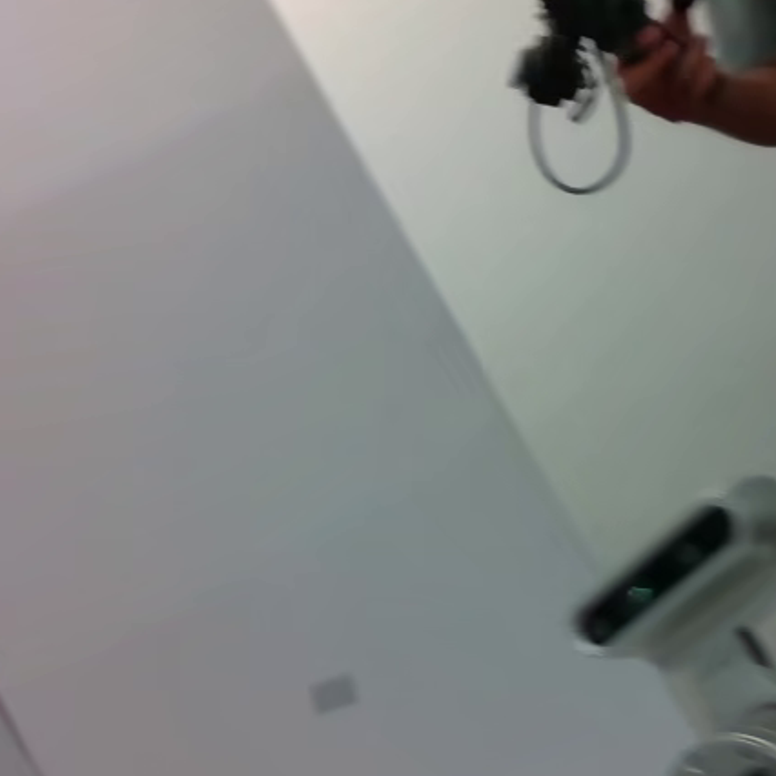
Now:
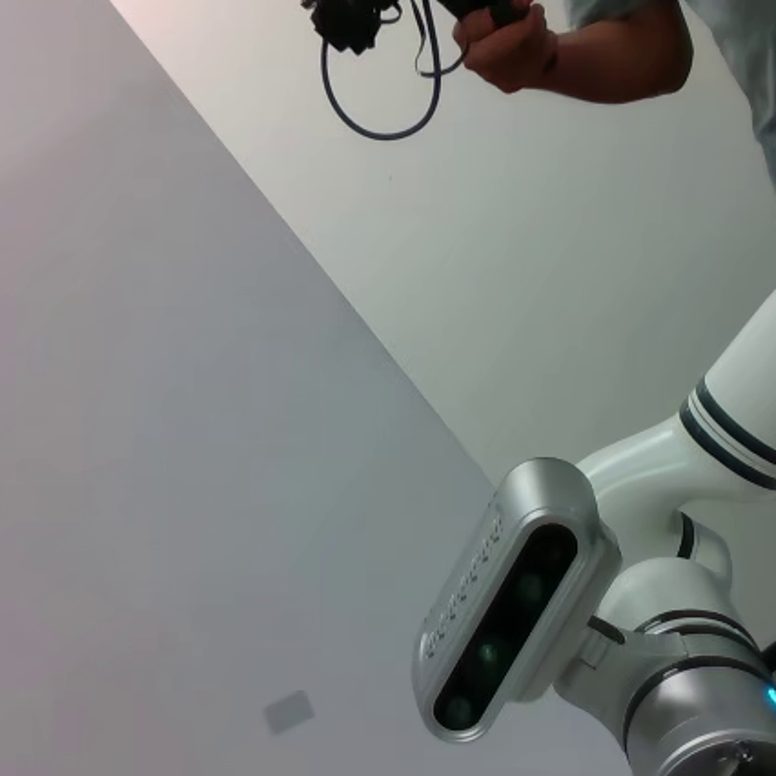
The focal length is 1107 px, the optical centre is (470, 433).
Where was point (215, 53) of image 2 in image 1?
[355, 52]
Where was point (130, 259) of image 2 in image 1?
[250, 240]
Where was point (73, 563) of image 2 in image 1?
[154, 519]
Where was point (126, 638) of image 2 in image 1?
[192, 597]
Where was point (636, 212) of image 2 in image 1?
[744, 259]
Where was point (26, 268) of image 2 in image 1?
[153, 236]
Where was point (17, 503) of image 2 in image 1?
[111, 454]
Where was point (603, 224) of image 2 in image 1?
[709, 267]
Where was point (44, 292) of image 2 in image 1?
[167, 260]
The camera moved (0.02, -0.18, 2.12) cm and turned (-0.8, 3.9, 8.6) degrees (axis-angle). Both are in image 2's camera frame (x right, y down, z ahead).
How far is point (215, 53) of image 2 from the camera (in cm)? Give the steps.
Same point in image 1: (355, 52)
Lens distortion: small
Corrected for the turn = (355, 52) rotated by (0.8, -3.9, -8.6) degrees = (220, 58)
Shift in x = 220 − 215 = 5 px, too small to triangulate
Estimated depth ≈ 230.1 cm
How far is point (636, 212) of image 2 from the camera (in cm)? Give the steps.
Same point in image 1: (744, 259)
Lens distortion: small
Corrected for the turn = (744, 259) rotated by (0.8, -3.9, -8.6) degrees = (636, 213)
Shift in y = 213 − 212 = 1 px, too small to triangulate
Estimated depth ≈ 241.7 cm
